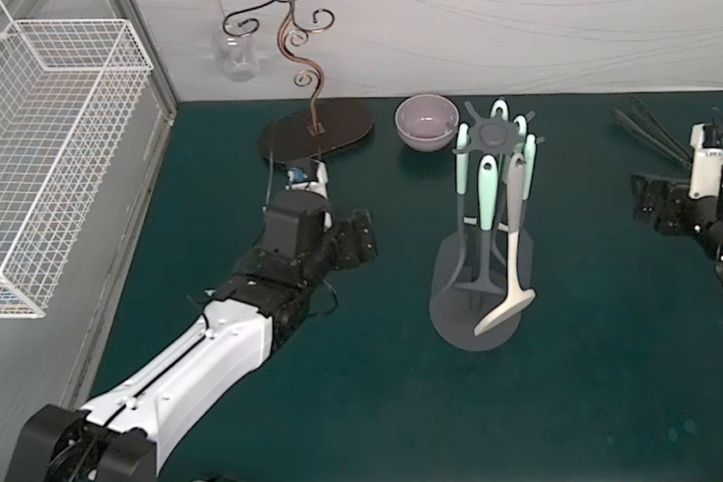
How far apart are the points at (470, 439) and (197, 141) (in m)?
0.716
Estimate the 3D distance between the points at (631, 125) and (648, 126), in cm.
3.3
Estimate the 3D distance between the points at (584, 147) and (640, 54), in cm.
20.4
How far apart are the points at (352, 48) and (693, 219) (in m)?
0.720
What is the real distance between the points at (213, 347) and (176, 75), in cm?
82.2
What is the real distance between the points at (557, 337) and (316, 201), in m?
0.442
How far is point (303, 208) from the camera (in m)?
0.671
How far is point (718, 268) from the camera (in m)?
0.652
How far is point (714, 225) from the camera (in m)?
0.706
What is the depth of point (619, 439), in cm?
83.8
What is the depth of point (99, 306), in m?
1.007
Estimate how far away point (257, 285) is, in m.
0.648
